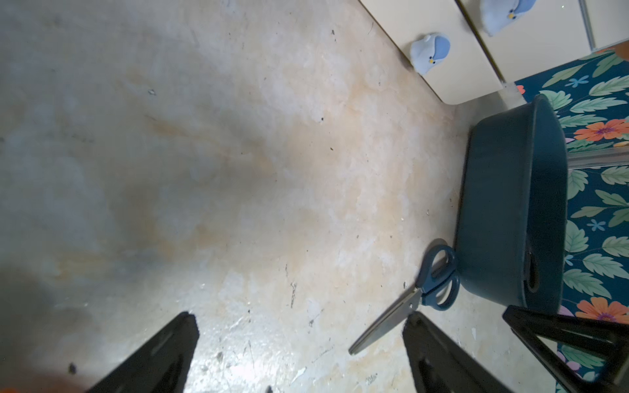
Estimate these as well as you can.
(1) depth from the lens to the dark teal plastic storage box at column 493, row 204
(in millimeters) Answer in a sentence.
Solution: From the viewpoint of this photo, the dark teal plastic storage box at column 493, row 204 is 244 mm away.
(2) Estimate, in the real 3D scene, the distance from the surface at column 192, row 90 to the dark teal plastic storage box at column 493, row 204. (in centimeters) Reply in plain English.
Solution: Straight-line distance, the surface at column 192, row 90 to the dark teal plastic storage box at column 493, row 204: 30.5 cm.
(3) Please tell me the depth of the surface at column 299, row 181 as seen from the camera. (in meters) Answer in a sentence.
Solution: The estimated depth of the surface at column 299, row 181 from the camera is 0.160 m.
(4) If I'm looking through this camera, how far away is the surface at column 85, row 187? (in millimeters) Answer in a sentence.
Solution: The surface at column 85, row 187 sits 101 mm from the camera.
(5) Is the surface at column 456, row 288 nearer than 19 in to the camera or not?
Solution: yep
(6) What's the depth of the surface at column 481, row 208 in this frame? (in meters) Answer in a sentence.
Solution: The range from the camera to the surface at column 481, row 208 is 0.254 m.
